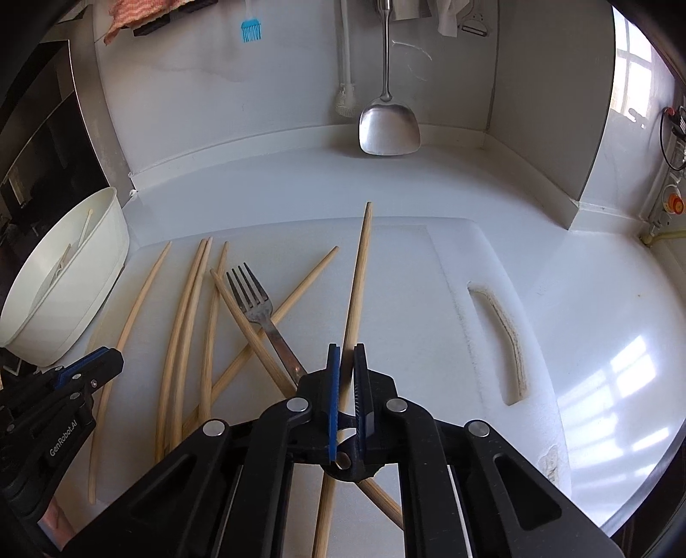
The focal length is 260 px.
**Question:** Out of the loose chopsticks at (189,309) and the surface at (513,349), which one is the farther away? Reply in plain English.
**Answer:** The loose chopsticks at (189,309), it's more distant.

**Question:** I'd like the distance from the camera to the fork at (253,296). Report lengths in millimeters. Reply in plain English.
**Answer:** Close to 190 millimeters.

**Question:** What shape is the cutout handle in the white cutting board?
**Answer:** It is a long, narrow slot with rounded ends.

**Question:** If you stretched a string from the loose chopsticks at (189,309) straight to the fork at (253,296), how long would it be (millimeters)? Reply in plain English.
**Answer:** They're about 57 millimeters apart.

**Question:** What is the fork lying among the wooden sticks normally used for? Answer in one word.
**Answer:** Eating

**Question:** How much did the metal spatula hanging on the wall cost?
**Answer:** I can't tell the spatula's price from a photo.

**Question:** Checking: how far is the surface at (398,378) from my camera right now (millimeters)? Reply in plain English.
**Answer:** Maybe 148 millimeters.

